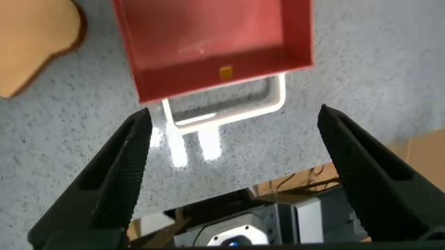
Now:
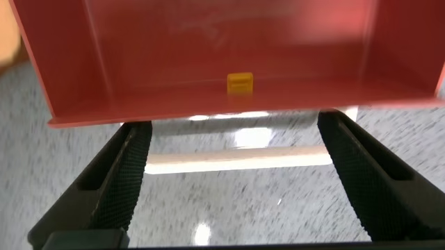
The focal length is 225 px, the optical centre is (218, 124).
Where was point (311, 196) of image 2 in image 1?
[267, 130]
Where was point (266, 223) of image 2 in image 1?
[242, 157]
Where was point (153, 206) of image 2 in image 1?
[162, 157]
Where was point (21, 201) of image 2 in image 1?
[53, 171]
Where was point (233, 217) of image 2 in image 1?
[220, 156]
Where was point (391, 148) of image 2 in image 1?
[305, 90]
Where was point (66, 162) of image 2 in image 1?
[94, 130]
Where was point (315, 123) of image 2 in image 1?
[260, 79]
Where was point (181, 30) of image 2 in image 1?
[176, 24]
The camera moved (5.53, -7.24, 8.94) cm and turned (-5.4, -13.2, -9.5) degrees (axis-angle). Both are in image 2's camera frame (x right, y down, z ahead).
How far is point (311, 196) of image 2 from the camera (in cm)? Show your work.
Same point in image 1: (267, 130)
Lens distortion: small
Corrected for the turn = (267, 130) rotated by (5.4, 13.2, 9.5) degrees = (325, 122)
Shift in y = 122 - 196 = -74 px
Pixels from centre = 122 - 124 = -2 px
Depth = (focal length * move down - pixels from centre * move ahead) / shift = (225 * (-7.24) - (-2) * 8.94) / (-74) = (-1629 - (-17.88)) / (-74) = -1611.12 / (-74) = 21.8 cm
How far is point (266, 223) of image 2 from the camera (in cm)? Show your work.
Same point in image 1: (242, 157)
Lens distortion: small
Corrected for the turn = (242, 157) rotated by (5.4, 13.2, 9.5) degrees = (292, 145)
Shift in y = 145 - 223 = -78 px
Pixels from centre = 145 - 124 = 21 px
Depth = (focal length * move down - pixels from centre * move ahead) / shift = (225 * (-7.24) - 21 * 8.94) / (-78) = (-1629 - 187.74) / (-78) = -1816.74 / (-78) = 23.3 cm
